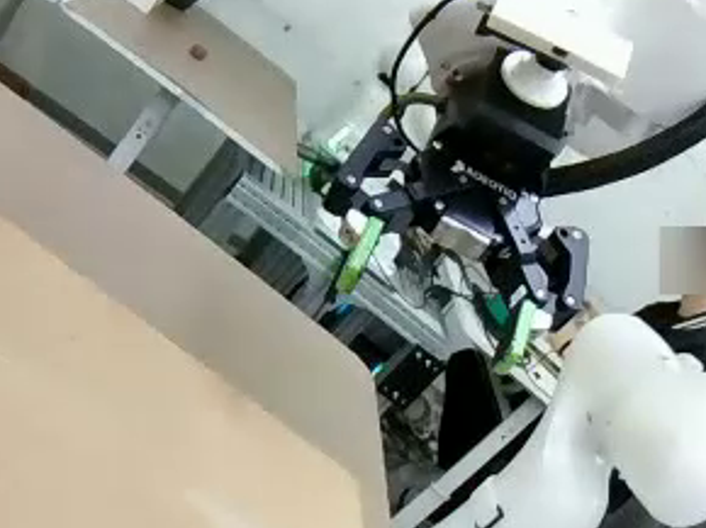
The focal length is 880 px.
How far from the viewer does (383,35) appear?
3062 millimetres

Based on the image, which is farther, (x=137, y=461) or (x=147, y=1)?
(x=147, y=1)

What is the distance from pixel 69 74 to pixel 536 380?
1.878 metres

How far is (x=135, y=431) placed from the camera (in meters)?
0.366

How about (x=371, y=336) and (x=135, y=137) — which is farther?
(x=371, y=336)

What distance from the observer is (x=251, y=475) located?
1.333 feet

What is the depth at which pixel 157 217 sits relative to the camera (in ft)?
2.827

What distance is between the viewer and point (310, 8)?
3.006 m

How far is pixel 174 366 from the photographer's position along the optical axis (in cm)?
43.6

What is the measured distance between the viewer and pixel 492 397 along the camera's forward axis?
2074 millimetres

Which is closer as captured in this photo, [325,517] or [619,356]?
[325,517]

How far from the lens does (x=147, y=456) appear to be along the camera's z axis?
35.9 centimetres

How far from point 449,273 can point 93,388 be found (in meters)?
1.769

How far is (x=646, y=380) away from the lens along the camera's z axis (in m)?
0.773

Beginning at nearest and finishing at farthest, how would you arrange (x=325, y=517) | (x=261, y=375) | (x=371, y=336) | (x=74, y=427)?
1. (x=74, y=427)
2. (x=325, y=517)
3. (x=261, y=375)
4. (x=371, y=336)

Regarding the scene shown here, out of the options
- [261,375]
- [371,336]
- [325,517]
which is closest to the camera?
[325,517]

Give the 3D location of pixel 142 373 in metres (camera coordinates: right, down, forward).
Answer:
(-0.099, 0.051, 0.408)

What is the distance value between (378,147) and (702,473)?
16.48 inches

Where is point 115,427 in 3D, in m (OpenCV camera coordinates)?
(-0.099, 0.068, 0.357)

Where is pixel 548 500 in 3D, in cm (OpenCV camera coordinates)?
(19.1, 21.6, 80.7)

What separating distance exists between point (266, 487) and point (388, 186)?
0.170 meters

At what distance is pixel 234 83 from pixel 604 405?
1443mm

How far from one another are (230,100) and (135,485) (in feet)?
5.314
